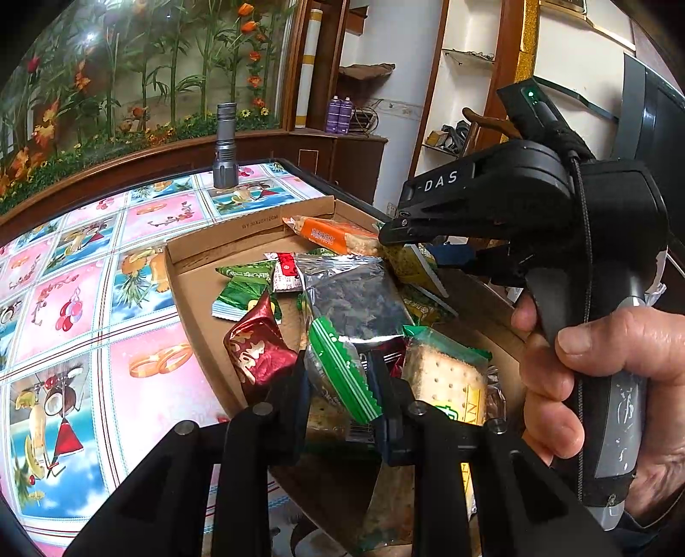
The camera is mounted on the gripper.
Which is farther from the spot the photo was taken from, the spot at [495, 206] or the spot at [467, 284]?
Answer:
The spot at [467, 284]
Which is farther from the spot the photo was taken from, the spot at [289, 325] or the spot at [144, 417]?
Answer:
The spot at [289, 325]
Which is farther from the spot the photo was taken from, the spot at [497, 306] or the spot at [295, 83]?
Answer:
The spot at [295, 83]
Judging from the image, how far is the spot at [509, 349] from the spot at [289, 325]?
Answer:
Roughly 7.5 in
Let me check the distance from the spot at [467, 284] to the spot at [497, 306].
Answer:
Roughly 1.4 in
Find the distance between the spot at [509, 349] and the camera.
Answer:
Roughly 7.7 in
